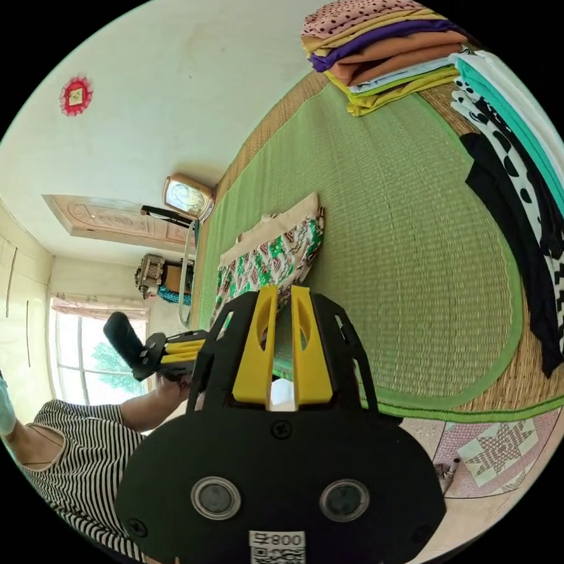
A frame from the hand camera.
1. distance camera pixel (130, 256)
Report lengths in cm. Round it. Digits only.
214
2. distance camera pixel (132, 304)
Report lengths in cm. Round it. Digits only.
239
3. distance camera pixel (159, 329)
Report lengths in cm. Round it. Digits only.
266
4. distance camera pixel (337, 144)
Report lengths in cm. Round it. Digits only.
31
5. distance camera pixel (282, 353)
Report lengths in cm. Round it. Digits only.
34
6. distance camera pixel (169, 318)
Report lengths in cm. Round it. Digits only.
279
